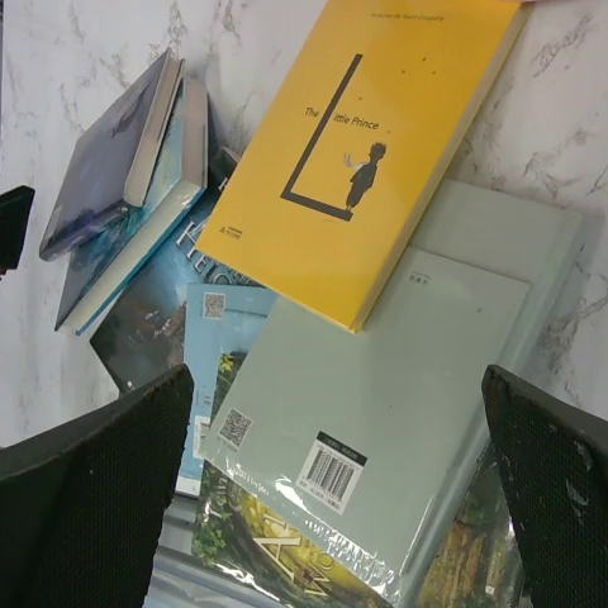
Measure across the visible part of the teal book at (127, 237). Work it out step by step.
Real size: about 23.0 cm
Opposite edges: (69, 328), (208, 114)
Size in the image = sqrt((208 - 69)^2 + (328 - 114)^2) = 255 px
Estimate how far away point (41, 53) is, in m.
0.676
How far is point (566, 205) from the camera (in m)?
0.272
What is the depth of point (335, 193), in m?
0.302
